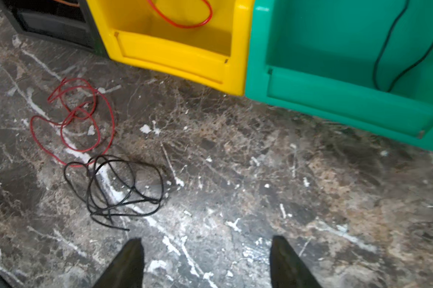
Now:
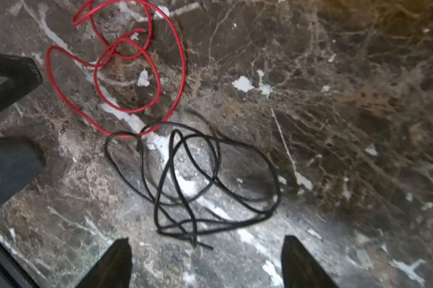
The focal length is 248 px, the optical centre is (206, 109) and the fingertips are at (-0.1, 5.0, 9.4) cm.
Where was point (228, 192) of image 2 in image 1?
[141, 195]
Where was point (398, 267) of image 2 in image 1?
[228, 225]
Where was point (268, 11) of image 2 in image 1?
[155, 89]
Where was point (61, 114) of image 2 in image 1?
[39, 158]
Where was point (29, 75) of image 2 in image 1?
[18, 134]
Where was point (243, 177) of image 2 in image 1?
[148, 185]
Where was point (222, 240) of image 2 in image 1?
[139, 228]
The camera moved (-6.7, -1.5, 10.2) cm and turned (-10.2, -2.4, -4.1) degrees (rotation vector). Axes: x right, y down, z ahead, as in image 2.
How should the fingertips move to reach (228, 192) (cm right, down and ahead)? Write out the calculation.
Same point in image 1: (141, 195)
Lens distortion: small
Corrected for the turn = (141, 195) rotated by (10.2, 2.4, 4.1) degrees = (150, 143)
Parallax in x = 150 - 228 = -78 px
Pixels from centre = 150 - 206 = -56 px
Depth = (focal length · move right - pixels from centre · move ahead) / parallax = (248 · (-6.7) - (-56) · 10.2) / (-78) = (-1661.6 - (-571.2)) / (-78) = -1090.4 / (-78) = 14.0 cm
Right of the camera ≈ 1.3 cm
Down from the camera ≈ 4.4 cm
From the fingertips = (right, down, depth) - fingertips = (1.3, 4.4, 14.0) - (-0.1, 5.0, 9.4) = (1.4, -0.6, 4.6) cm
Between the fingers? no
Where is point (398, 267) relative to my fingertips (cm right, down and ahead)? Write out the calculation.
Same point in image 1: (228, 225)
Lens distortion: small
Corrected for the turn = (228, 225) rotated by (10.2, 2.4, 4.1) degrees = (230, 177)
Parallax in x = 230 - 398 = -168 px
Pixels from centre = 230 - 206 = 24 px
Depth = (focal length · move right - pixels from centre · move ahead) / parallax = (248 · (-6.7) - 24 · 10.2) / (-168) = (-1661.6 - 244.8) / (-168) = -1906.4 / (-168) = 11.3 cm
Right of the camera ≈ 8.7 cm
Down from the camera ≈ 6.8 cm
From the fingertips = (right, down, depth) - fingertips = (8.7, 6.8, 11.3) - (-0.1, 5.0, 9.4) = (8.8, 1.8, 1.9) cm
Between the fingers? no
